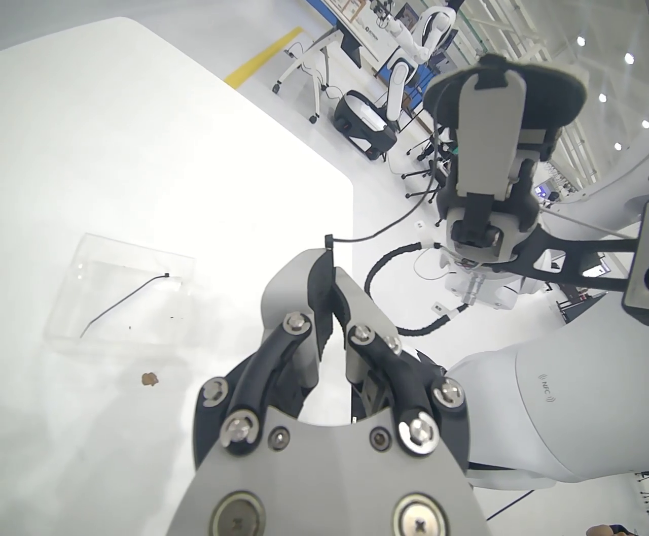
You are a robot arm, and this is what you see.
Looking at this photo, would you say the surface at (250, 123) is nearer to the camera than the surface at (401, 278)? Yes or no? Yes
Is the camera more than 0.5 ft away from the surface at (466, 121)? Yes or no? No
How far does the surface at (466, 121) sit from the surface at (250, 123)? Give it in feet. I'd say 1.7 ft.
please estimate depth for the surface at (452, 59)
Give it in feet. That's 15.0 ft.
